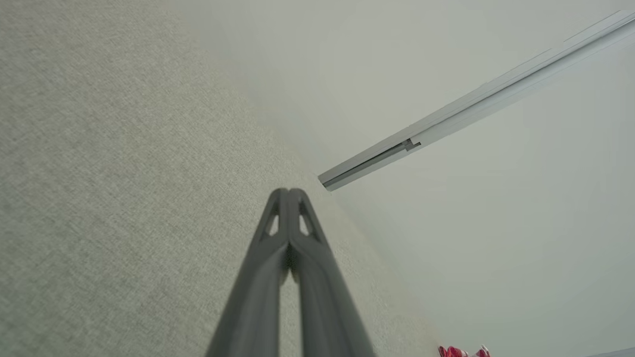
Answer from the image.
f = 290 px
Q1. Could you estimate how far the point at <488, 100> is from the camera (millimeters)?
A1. From the lens, the point at <488, 100> is about 654 mm away.

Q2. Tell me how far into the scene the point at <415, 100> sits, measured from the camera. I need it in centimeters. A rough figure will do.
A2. The camera sees the point at <415, 100> at a depth of 67 cm.

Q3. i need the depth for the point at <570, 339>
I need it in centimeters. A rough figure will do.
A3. The estimated depth of the point at <570, 339> from the camera is 100 cm.

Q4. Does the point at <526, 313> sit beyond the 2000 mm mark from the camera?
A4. No.

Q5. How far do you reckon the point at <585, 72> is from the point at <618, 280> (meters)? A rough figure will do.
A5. Taking depth into account, the point at <585, 72> and the point at <618, 280> are 0.65 m apart.

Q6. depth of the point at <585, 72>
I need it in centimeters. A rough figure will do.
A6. The distance between the lens and the point at <585, 72> is 60 cm.

